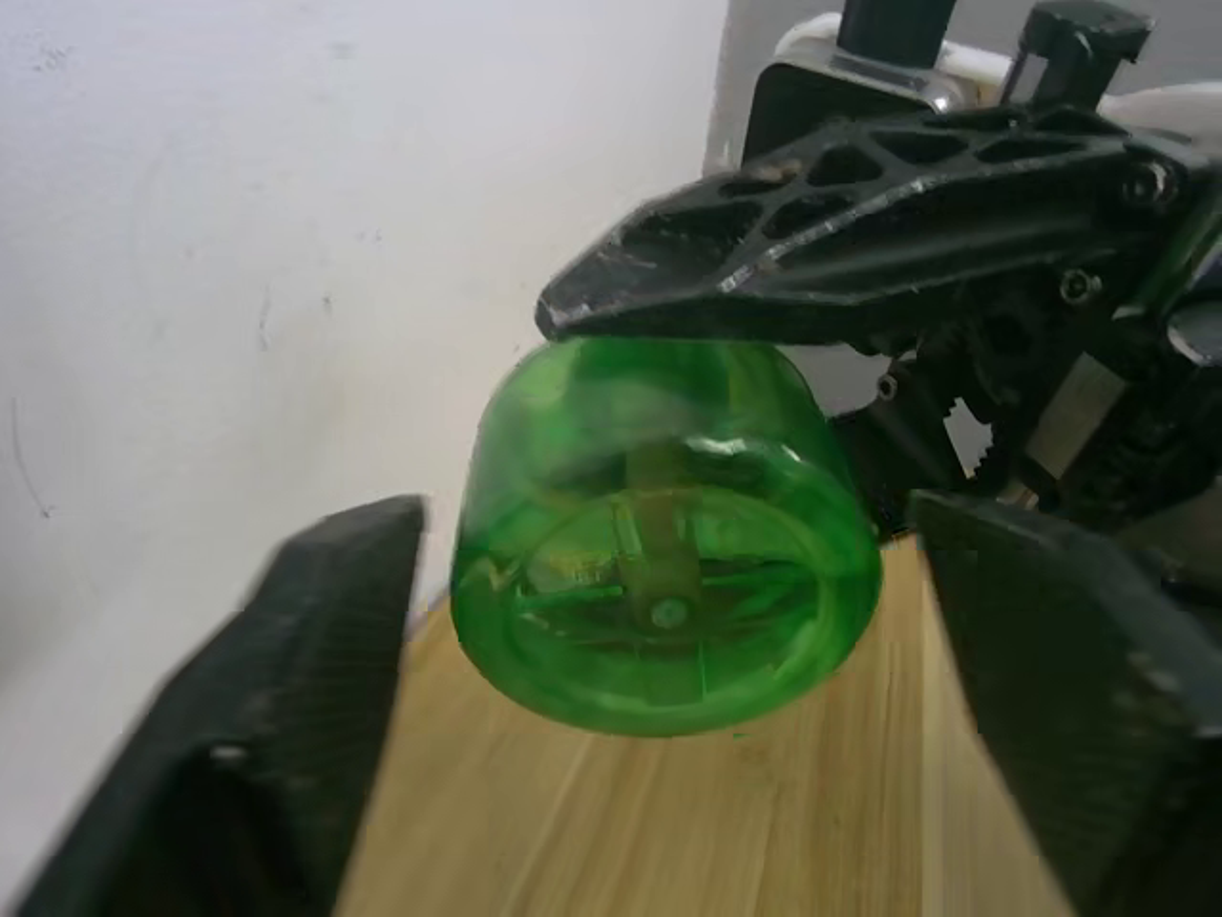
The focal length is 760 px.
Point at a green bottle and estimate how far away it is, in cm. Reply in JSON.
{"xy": [663, 574], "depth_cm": 9.7}
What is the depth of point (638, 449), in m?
0.09
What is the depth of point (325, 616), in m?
0.07
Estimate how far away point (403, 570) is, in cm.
8.7
